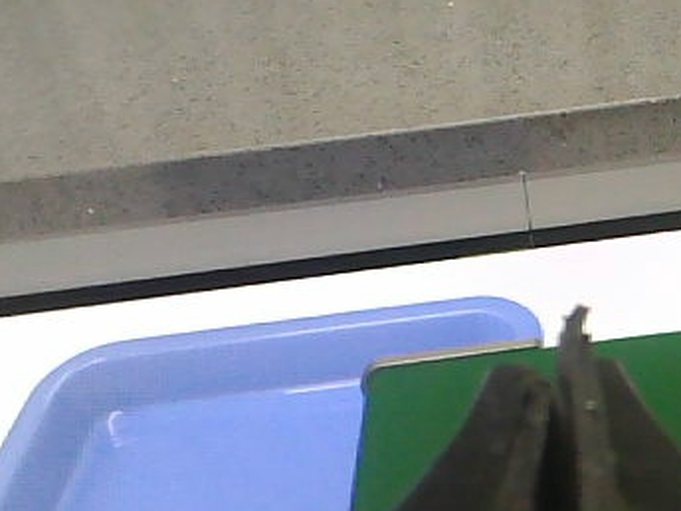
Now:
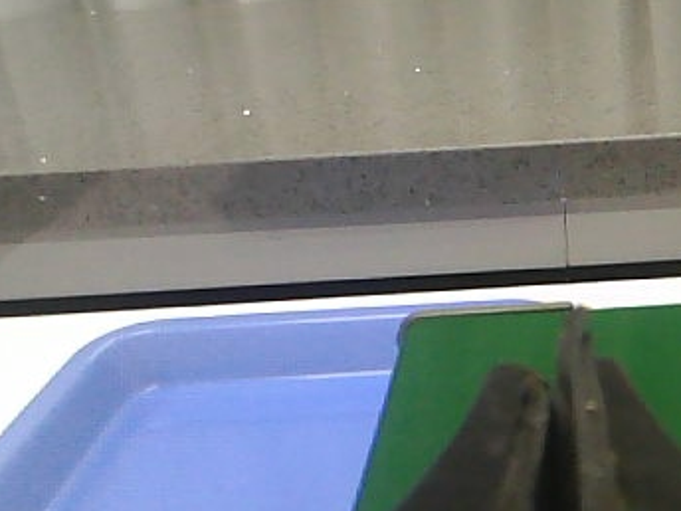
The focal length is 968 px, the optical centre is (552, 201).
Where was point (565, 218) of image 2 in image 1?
[525, 185]
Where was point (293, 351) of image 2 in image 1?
[257, 369]
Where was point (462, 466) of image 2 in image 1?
on the gripper
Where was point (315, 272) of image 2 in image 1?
[271, 257]
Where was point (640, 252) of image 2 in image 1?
[604, 214]
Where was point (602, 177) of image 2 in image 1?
[561, 147]
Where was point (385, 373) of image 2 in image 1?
[353, 383]
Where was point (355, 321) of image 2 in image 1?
[317, 336]
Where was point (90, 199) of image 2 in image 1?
[20, 206]
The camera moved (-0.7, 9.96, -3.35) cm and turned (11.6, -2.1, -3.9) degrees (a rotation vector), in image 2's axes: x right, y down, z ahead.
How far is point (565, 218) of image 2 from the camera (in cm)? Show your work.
Match in image 1: (525, 185)
Lens distortion: small
Corrected for the turn = (525, 185) rotated by (-11.6, 2.1, 3.9) degrees = (555, 382)
Shift in y = 382 - 218 = 164 px
Pixels from centre = 382 - 201 = 181 px
Depth = (focal length * move down - pixels from centre * move ahead) / shift = (968 * 9.96 - 181 * (-3.35)) / 164 = (9641.28 - (-606.35)) / 164 = 10247.63 / 164 = 62.5 cm
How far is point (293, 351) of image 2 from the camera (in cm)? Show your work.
Match in image 1: (257, 369)
Lens distortion: small
Corrected for the turn = (257, 369) rotated by (-11.6, 2.1, 3.9) degrees = (262, 557)
Shift in y = 557 - 351 = 206 px
Pixels from centre = 557 - 201 = 356 px
Depth = (focal length * move down - pixels from centre * move ahead) / shift = (968 * 9.96 - 356 * (-3.35)) / 206 = (9641.28 - (-1192.6)) / 206 = 10833.88 / 206 = 52.6 cm
